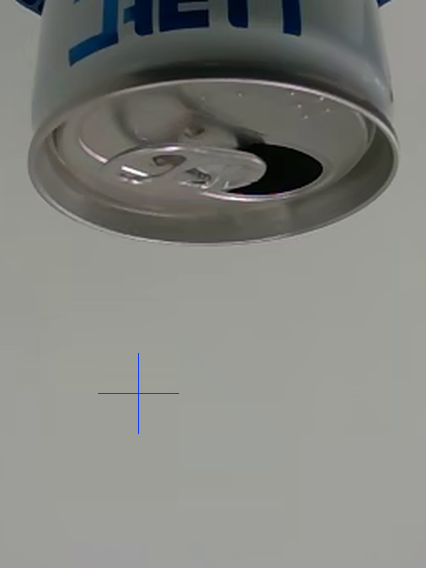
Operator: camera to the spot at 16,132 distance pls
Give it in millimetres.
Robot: 440 millimetres
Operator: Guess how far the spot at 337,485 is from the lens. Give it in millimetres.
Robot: 552 millimetres
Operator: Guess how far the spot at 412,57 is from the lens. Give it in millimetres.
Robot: 612 millimetres
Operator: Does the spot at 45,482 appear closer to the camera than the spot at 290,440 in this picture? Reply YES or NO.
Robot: YES
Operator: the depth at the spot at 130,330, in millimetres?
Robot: 484 millimetres
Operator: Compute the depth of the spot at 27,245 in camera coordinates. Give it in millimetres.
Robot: 451 millimetres
